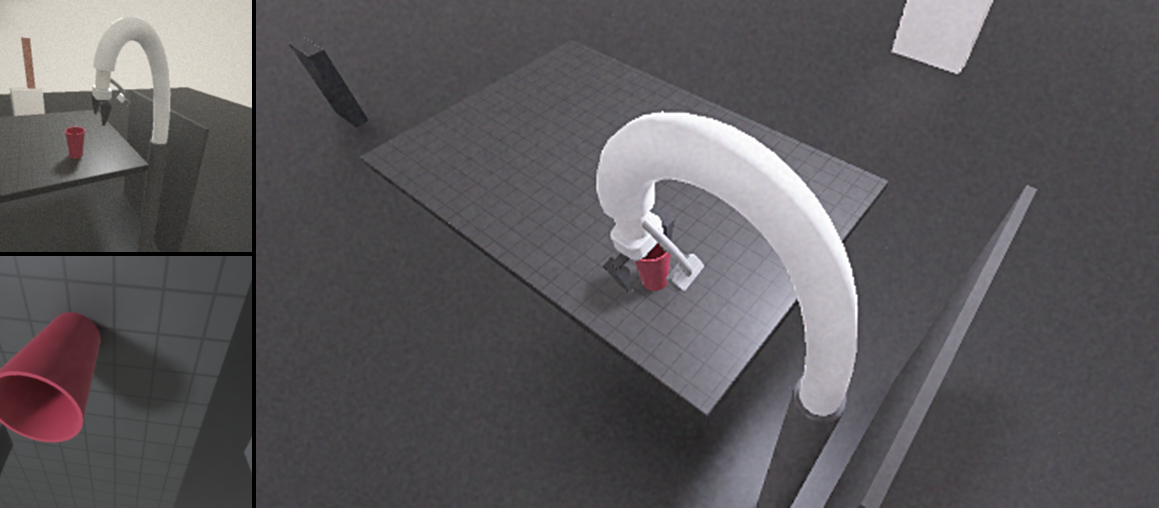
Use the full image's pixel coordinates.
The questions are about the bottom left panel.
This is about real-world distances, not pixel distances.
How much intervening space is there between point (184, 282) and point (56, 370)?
13.5 cm

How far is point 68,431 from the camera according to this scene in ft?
0.72

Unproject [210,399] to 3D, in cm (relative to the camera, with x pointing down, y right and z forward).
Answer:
(2.1, 10.1, 31.3)

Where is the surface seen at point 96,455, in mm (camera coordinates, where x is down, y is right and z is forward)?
(122, -48, 428)

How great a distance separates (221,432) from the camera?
1.52m

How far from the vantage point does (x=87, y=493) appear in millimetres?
522

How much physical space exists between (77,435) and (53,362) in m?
0.23

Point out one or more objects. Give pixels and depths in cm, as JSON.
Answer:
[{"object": "cup", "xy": [54, 365], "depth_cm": 19.1}]

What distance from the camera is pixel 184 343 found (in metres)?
0.27

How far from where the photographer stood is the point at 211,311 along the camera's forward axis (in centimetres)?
24.5

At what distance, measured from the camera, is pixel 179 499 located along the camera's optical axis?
2108 millimetres

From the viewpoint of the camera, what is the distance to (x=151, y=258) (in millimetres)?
225

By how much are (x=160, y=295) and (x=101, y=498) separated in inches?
17.12

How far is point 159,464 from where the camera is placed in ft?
1.37
